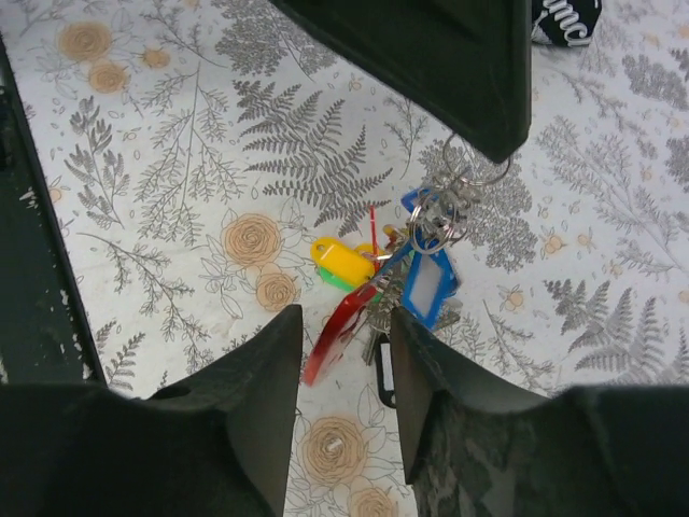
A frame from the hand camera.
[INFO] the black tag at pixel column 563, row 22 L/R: Right
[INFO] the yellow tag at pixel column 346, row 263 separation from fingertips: 13.2 cm
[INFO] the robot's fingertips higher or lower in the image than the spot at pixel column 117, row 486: Higher
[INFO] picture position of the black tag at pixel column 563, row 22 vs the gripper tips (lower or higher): Higher
